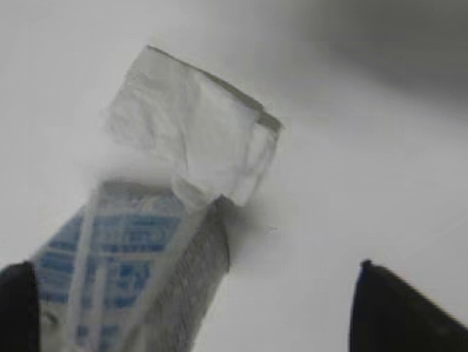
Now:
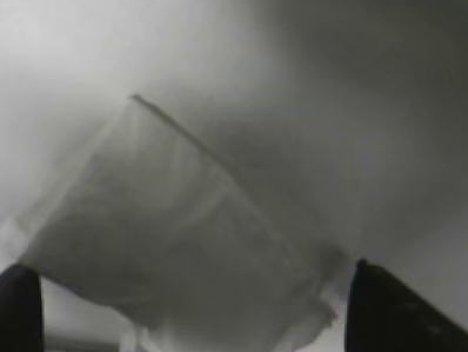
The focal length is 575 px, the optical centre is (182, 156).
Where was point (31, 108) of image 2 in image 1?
[117, 57]
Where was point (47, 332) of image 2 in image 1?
[144, 184]
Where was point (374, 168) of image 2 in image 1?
[291, 60]
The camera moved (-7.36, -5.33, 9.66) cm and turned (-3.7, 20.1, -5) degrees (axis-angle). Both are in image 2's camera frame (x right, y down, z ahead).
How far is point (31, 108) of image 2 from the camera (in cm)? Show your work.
Match in image 1: (117, 57)
Lens distortion: small
Without the rotation = (117, 57) rotated by (3.7, -20.1, 5) degrees = (-95, -11)
Disparity in x = -95 - 31 = -126 px
Pixels from centre = -95 - 182 = -277 px
Depth = (focal length * move right - pixels from centre * move ahead) / disparity = (575 * (-7.36) - (-277) * 9.66) / (-126) = (-4232 - (-2675.82)) / (-126) = -1556.18 / (-126) = 12.4 cm
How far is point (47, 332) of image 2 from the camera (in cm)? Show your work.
Match in image 1: (144, 184)
Lens distortion: small
Without the rotation = (144, 184) rotated by (3.7, -20.1, 5) degrees = (-73, 134)
Disparity in y = 134 - 332 = -198 px
Pixels from centre = 134 - 156 = -22 px
Depth = (focal length * move down - pixels from centre * move ahead) / disparity = (575 * (-5.33) - (-22) * 9.66) / (-198) = (-3064.75 - (-212.52)) / (-198) = -2852.23 / (-198) = 14.4 cm
